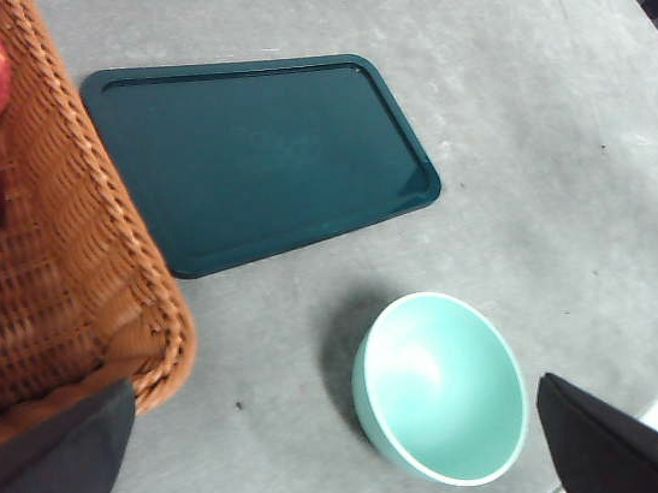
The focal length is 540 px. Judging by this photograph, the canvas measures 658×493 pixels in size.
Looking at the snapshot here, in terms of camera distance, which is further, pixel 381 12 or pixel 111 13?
pixel 381 12

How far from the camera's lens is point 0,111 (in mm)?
306

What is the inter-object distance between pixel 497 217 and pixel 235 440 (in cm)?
32.2

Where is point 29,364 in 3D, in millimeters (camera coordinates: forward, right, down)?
(286, -155, 62)

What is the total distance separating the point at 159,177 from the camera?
0.375 m

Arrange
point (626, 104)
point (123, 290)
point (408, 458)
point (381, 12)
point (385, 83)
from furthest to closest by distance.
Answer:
point (626, 104)
point (381, 12)
point (385, 83)
point (408, 458)
point (123, 290)

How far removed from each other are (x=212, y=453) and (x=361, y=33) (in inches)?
16.58

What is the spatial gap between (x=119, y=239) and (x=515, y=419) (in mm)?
268

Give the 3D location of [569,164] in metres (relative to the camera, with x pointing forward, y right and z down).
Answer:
(0.609, 0.268, -0.092)

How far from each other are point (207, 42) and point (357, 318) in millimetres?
257

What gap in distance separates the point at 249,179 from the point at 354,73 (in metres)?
0.176

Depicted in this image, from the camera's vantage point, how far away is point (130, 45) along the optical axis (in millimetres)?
420

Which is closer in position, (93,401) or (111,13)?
(93,401)

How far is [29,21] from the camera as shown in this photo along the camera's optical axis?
31.7 cm

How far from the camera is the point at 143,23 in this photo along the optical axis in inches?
17.14

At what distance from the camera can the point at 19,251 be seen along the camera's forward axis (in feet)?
1.010

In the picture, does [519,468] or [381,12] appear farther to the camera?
[381,12]

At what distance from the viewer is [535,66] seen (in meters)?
0.672

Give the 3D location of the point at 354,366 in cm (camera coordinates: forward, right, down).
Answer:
(34.9, 1.6, 7.7)

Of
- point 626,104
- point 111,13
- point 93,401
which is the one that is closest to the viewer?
point 93,401

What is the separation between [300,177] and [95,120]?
0.148 metres

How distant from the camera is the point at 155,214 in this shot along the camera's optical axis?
1.182ft

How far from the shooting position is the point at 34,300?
300mm
